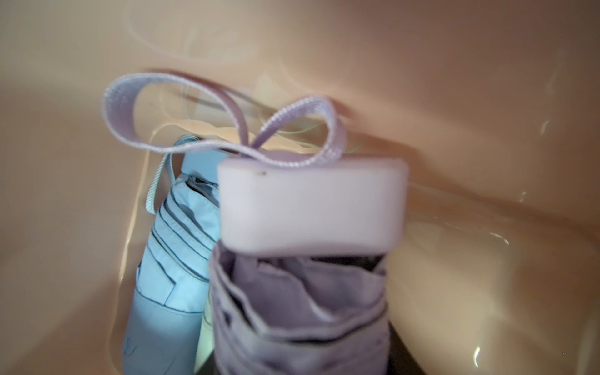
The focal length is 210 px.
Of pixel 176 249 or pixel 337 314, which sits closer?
pixel 337 314

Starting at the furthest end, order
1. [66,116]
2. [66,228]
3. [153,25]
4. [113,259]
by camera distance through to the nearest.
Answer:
[113,259] > [66,228] > [66,116] > [153,25]

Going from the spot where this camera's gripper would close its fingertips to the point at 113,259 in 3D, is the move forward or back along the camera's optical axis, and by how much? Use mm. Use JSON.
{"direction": "forward", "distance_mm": 48}

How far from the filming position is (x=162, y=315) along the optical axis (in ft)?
0.468

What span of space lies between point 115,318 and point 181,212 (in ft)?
0.299

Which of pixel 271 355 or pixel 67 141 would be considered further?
pixel 67 141

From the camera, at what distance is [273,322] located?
5.3 centimetres

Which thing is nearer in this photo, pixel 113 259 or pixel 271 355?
pixel 271 355

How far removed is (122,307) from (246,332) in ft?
0.528

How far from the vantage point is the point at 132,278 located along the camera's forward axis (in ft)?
0.499

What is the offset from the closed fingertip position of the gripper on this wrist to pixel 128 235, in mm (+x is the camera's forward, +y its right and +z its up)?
(54, -125, 20)

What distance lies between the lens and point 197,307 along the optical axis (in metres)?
0.141

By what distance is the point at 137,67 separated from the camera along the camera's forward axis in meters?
0.066

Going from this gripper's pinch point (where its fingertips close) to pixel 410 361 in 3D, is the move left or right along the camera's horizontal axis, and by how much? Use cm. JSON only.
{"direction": "right", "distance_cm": 2.5}

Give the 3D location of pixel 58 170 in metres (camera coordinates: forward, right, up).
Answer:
(0.097, -0.111, 0.008)

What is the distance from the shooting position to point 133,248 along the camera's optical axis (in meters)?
0.151

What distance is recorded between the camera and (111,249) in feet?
0.458

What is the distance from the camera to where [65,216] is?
0.353 ft

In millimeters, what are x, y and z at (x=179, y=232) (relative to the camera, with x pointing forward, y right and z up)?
(144, -81, -28)

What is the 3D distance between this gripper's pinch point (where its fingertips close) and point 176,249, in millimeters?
101

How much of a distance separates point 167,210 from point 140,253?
0.036m

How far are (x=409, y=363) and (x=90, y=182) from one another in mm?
160

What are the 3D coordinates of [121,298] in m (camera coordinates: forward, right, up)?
(0.153, -0.129, -0.075)

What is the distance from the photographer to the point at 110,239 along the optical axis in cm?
13.6

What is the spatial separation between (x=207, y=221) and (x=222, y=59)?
0.110 meters

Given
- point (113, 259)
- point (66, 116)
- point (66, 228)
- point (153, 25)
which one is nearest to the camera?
point (153, 25)
